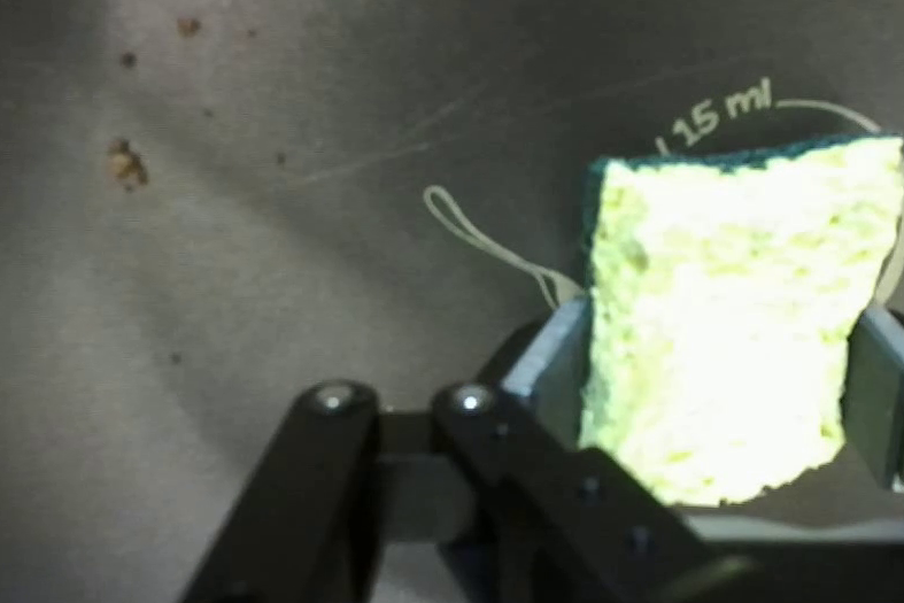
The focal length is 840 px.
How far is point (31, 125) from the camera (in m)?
0.14
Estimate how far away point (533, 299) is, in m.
0.16
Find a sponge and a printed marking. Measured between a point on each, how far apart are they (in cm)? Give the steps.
Sponge: at (742, 309), depth ≈ 14.1 cm
Printed marking: at (723, 113), depth ≈ 14.7 cm
Gap across the image ≈ 3.4 cm
Depth gap = 14.7 - 14.1 = 0.6 cm
Straight-line distance = √(gap across the image² + depth gap²) = √(3.4² + 0.6²) = 3.5 cm
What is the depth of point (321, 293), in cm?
15.6
